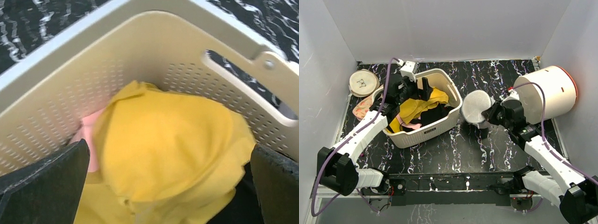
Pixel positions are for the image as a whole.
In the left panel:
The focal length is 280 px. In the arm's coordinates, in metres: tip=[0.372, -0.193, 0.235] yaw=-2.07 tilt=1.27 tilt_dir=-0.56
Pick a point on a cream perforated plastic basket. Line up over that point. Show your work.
Cream perforated plastic basket: at (161, 44)
Spot straight below the gripper: (151, 173)
Error right in the picture: about 0.009 m
Error up in the picture: about 0.137 m
Picture right, in the arm's axes = (cos(yaw), sin(yaw)) = (cos(-2.07), sin(-2.07)) = (-0.479, -0.878)
Picture up, in the arm's axes = (-sin(yaw), cos(yaw)) = (0.878, -0.479)
Move = error right * picture right + error up * picture up = 0.009 * (-0.479, -0.878) + 0.137 * (0.878, -0.479) = (0.116, -0.074) m
New position = tip + move = (0.372, -0.193) + (0.116, -0.074) = (0.488, -0.267) m
Length of the move = sqrt(0.116^2 + (-0.074)^2) = 0.138 m
Lined up before moving (within 0.02 m)? 0.138 >= 0.02, so no
